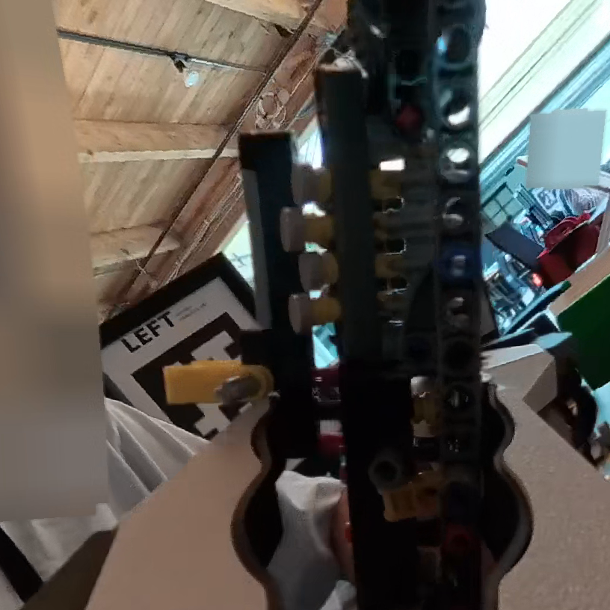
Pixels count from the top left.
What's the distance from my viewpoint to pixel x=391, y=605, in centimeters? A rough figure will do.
around 12 cm

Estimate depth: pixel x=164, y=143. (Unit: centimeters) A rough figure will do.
around 529 cm

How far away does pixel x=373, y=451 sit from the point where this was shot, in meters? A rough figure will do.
around 0.12 m

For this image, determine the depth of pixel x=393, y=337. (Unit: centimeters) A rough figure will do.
around 12 cm

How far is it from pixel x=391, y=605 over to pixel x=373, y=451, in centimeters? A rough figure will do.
around 4 cm

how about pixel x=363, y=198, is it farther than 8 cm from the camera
yes

